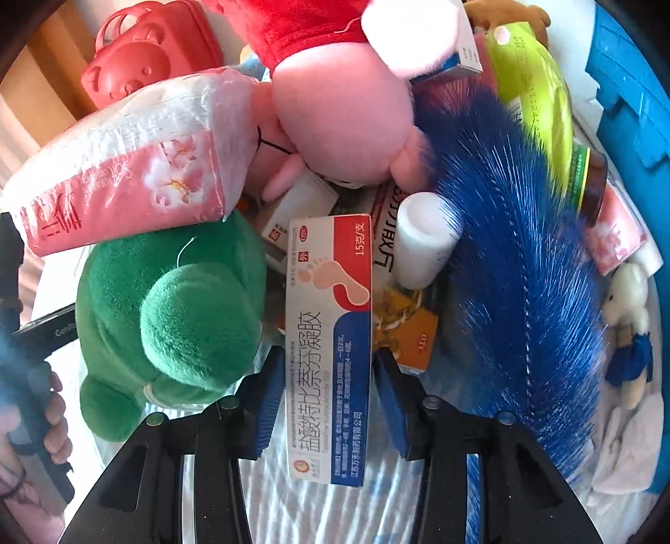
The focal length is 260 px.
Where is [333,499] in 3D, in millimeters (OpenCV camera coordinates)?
(2, 125, 113)

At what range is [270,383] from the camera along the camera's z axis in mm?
86

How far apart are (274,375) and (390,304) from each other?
0.07 m

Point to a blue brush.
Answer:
(515, 268)

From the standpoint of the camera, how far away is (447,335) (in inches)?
5.18

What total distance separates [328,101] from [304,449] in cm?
15.9

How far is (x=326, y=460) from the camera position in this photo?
9.7 cm

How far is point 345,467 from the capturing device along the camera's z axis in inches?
3.70

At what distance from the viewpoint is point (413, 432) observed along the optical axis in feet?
0.20

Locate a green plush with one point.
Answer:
[176,322]

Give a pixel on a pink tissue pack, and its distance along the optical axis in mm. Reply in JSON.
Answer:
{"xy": [122, 176], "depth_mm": 66}

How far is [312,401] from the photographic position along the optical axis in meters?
0.10

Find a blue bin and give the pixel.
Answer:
(628, 84)

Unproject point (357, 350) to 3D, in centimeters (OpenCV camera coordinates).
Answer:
(1.1, 2.6, 10.0)

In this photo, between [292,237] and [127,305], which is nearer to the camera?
[127,305]

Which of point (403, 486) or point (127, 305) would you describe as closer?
point (127, 305)

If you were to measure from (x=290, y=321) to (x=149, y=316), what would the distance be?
0.193ft

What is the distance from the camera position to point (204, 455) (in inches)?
1.84

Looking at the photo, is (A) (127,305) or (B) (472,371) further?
(B) (472,371)

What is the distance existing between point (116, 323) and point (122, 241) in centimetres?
3.3

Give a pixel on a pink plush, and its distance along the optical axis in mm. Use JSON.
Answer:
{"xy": [347, 104], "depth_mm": 97}

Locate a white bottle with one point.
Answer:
[423,238]

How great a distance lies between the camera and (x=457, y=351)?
127 mm
